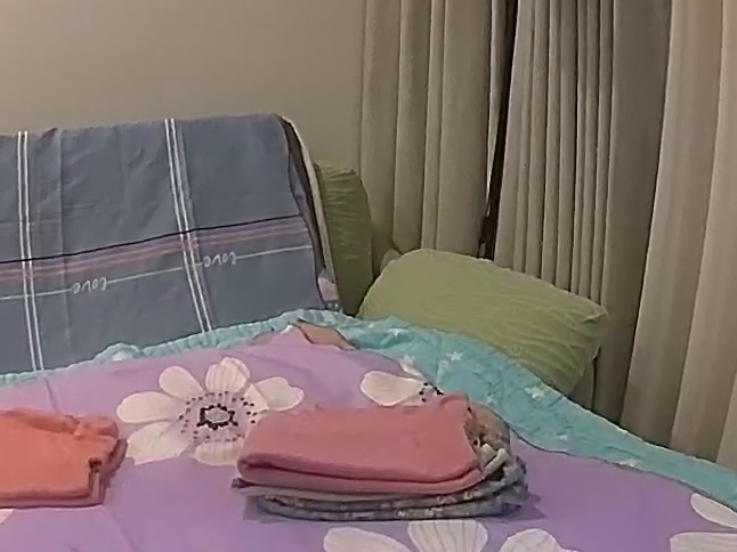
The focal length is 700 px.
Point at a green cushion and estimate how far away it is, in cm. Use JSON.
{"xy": [340, 188], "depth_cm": 152.4}
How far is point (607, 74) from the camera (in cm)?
104.9
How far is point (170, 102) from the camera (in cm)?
146.9
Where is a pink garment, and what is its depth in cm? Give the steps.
Position in the image: (372, 451)
Opposite edges: (238, 463), (471, 442)
Span in pixels = √((471 - 238)² + (463 - 442)²) = 234 px
Real span ≈ 19.1 cm
Depth = focal length · real span / span in pixels = 700 · 19.1 / 234 = 57.1 cm
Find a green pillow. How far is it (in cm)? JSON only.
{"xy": [543, 327], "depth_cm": 103.1}
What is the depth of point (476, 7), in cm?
132.7
